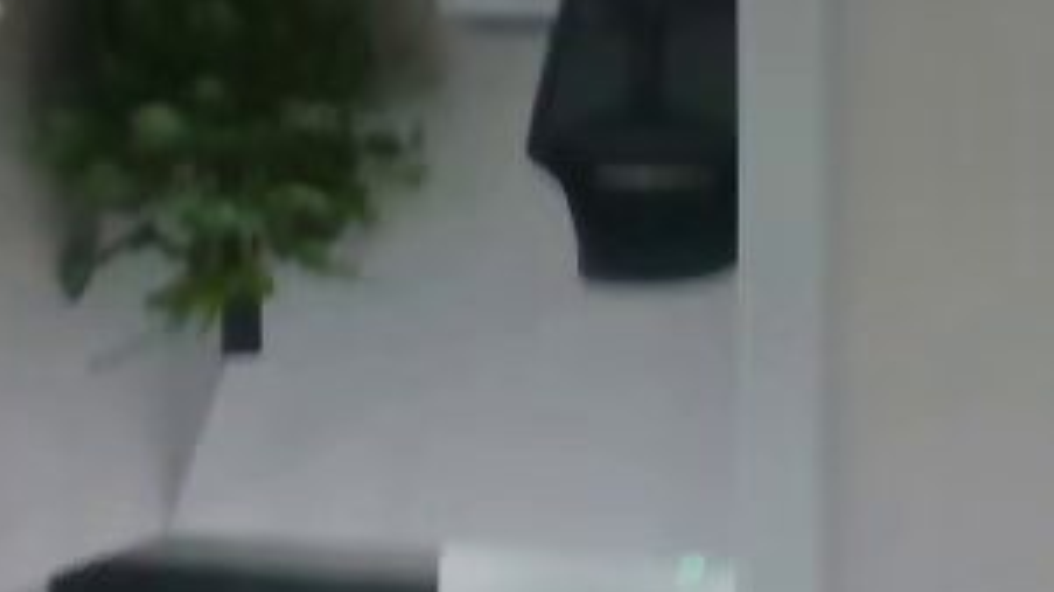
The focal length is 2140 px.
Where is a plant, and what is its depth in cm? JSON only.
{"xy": [218, 141], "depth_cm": 512.6}
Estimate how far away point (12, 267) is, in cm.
482.7
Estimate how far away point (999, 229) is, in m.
1.591
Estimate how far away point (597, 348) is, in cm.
495.9
